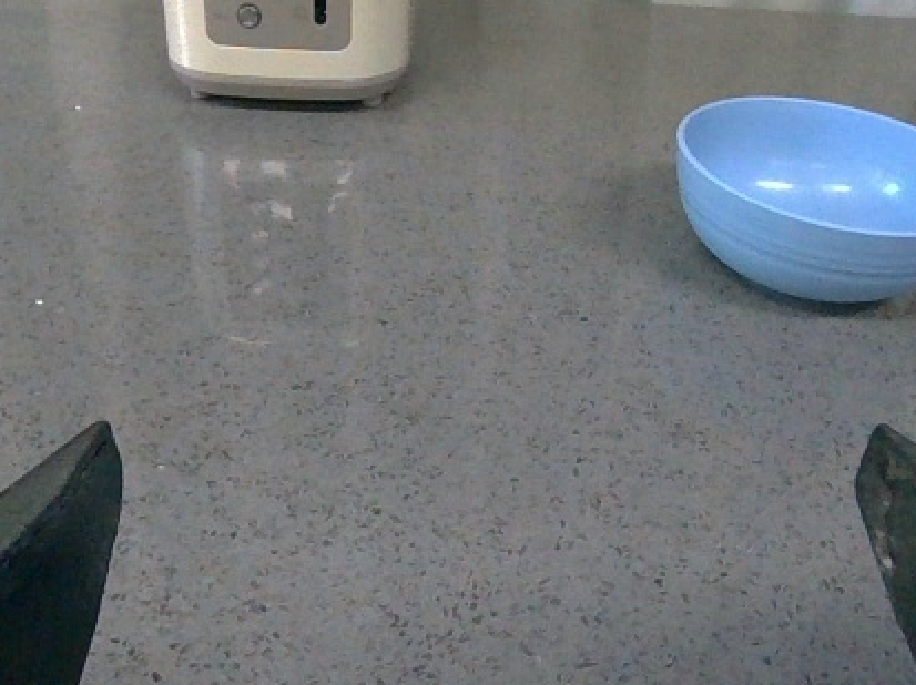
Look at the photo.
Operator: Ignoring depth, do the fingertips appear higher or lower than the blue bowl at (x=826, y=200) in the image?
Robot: The fingertips are lower in the image.
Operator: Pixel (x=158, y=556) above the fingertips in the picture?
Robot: No.
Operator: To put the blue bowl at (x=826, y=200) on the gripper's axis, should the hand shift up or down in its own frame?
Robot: It's down.
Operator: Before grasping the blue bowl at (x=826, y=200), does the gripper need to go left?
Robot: No.
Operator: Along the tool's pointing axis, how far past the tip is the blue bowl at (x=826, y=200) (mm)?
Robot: Estimated 319 mm.
